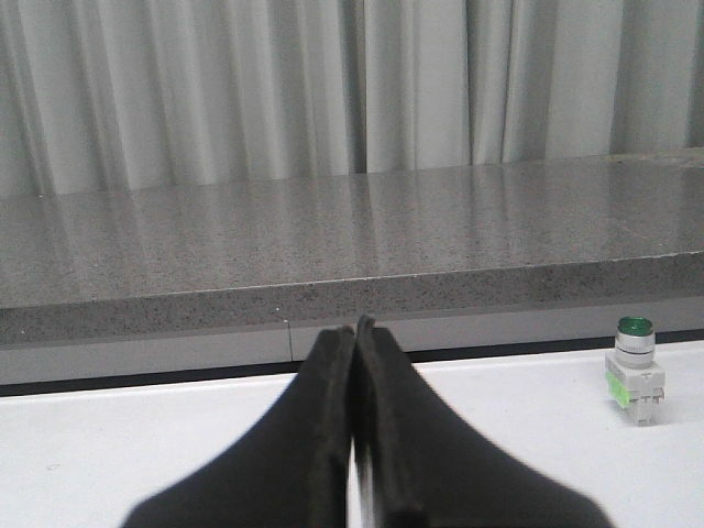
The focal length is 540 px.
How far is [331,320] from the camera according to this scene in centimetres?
52.7

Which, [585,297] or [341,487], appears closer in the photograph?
[341,487]

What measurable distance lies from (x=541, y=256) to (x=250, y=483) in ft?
1.664

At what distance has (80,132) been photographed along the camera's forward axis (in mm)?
1101

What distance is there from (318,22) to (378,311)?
0.728 metres

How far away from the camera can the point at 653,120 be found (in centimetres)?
116.0

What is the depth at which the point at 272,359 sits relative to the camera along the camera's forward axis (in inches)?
21.72

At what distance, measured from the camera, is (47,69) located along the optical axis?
41.18 inches

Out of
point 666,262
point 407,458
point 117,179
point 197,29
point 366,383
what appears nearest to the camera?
point 407,458

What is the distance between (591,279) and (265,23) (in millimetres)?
785

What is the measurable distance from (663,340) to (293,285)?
1.217 ft

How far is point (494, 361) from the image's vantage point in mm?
533

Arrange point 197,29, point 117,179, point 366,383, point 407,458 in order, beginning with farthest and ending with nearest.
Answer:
point 117,179 > point 197,29 > point 366,383 > point 407,458

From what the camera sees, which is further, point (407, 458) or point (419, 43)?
point (419, 43)

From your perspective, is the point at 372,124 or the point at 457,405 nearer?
the point at 457,405

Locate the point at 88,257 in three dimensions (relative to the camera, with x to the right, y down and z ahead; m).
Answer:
(-0.323, 0.022, 0.663)

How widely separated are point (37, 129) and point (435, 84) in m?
0.802

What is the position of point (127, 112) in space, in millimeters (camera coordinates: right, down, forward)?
(-447, -251, 1074)

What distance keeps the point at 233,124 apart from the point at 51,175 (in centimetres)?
38.6

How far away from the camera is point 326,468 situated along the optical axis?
69 millimetres

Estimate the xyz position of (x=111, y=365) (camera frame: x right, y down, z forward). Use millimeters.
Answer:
(-240, 126, 541)

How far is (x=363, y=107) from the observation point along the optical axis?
1102 mm

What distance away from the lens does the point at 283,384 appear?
1.728ft
